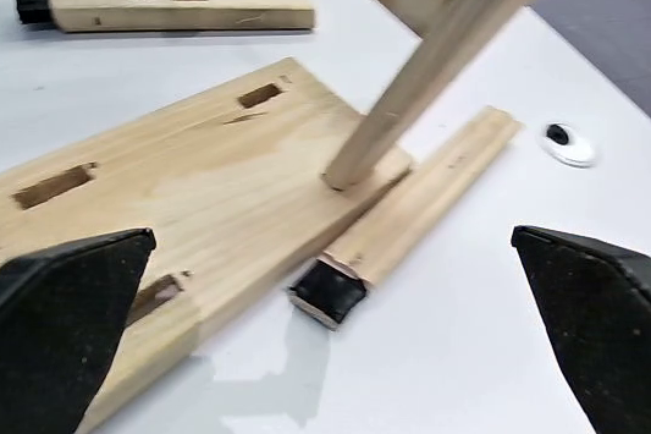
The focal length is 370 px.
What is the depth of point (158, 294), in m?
0.19
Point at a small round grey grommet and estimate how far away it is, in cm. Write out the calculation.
Location: (562, 141)
Edges: (545, 127), (591, 165)
Apparent size = √((591 − 545)² + (165 − 127)²) = 60 px
Real size ≈ 5.3 cm
Depth = focal length × real size / apparent size = 370 × 5.3 / 60 = 32.7 cm
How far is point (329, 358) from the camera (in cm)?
20.4
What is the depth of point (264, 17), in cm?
35.0
